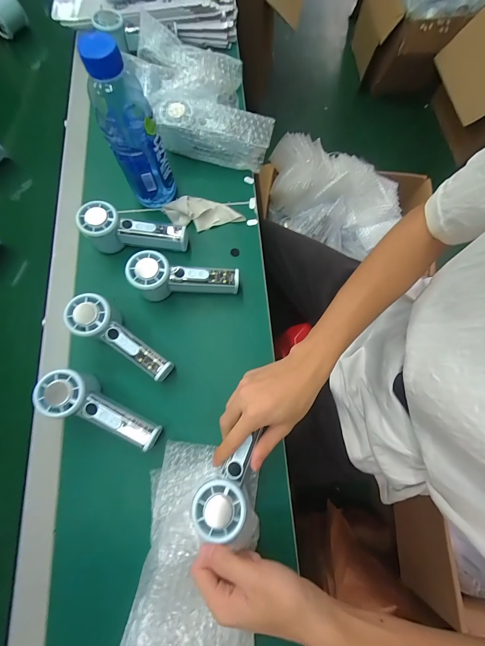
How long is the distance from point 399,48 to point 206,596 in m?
1.92

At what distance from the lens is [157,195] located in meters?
0.44

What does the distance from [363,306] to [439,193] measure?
0.15m

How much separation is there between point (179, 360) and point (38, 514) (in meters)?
0.33

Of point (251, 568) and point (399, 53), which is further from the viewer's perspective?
point (399, 53)

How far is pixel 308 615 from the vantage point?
0.790 feet

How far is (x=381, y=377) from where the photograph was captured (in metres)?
0.41

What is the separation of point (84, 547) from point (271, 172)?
3.482ft

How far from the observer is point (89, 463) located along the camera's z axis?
48.7 cm

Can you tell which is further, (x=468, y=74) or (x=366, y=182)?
(x=468, y=74)

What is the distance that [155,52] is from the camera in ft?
1.58

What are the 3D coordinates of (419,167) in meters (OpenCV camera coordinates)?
(1.054, -0.932, 1.652)

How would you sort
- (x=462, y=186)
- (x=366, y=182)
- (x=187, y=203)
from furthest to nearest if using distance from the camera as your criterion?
(x=366, y=182), (x=187, y=203), (x=462, y=186)

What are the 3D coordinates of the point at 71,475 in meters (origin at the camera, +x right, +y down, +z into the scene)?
(-0.287, 0.257, 0.465)

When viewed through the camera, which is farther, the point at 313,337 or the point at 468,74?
the point at 468,74

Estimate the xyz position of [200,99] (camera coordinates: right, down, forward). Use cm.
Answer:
(-6.8, -36.1, 44.6)

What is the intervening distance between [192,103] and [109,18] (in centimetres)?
27.9

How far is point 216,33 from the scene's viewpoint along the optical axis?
0.56 m

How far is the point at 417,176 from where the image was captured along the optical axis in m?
0.88

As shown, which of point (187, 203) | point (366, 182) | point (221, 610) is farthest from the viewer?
point (366, 182)

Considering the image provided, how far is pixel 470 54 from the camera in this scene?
1.10m

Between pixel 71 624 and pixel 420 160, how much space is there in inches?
88.28

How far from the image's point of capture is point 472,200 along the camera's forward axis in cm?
27.4
